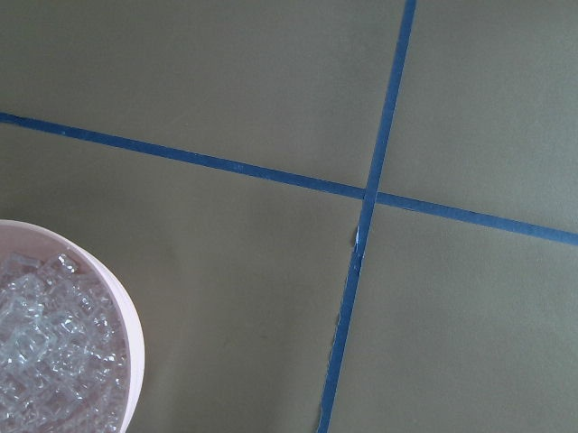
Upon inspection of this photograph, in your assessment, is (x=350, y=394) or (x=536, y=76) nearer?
(x=350, y=394)

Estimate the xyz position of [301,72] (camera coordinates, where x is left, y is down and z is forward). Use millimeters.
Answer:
(-10, -133, 390)

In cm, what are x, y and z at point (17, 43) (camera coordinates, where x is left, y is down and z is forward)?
(26.7, -16.8, 40.8)

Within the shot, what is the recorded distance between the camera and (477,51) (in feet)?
1.265

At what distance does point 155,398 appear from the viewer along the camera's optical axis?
13.81 inches

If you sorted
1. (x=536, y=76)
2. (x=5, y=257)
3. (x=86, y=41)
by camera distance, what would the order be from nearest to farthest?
(x=5, y=257) → (x=536, y=76) → (x=86, y=41)

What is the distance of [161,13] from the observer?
40.6 centimetres

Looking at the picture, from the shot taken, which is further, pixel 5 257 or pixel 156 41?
pixel 156 41

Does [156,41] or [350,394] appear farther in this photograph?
[156,41]

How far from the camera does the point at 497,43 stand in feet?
1.266

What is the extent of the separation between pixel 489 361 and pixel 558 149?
0.195 m

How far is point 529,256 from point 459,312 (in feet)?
0.255

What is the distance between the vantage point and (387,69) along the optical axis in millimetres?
386

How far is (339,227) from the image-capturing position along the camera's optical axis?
0.366 meters

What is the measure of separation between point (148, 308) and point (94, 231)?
86mm

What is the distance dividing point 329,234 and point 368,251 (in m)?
0.036

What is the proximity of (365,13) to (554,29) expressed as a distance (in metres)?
0.176

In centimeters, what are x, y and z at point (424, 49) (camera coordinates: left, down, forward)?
(-12.4, -15.5, 38.8)

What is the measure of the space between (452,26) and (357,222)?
8.14 inches

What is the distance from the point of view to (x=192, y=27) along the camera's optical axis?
402mm

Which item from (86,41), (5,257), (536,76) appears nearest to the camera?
(5,257)

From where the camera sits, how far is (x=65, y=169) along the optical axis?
38.5 cm

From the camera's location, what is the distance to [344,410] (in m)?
0.343
